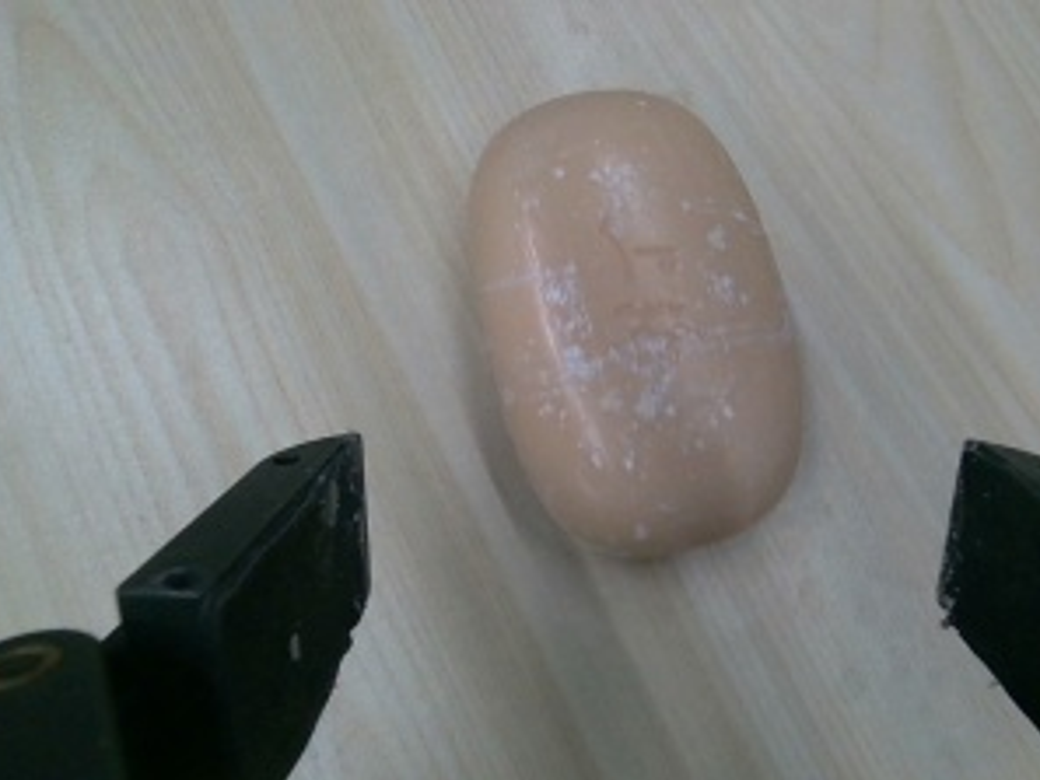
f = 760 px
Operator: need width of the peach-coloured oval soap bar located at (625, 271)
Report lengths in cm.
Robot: Around 5.6 cm across.
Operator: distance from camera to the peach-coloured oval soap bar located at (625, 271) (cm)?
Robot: Looks like 13.8 cm.
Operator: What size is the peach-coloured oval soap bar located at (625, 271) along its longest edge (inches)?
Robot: 3.5 in end to end.
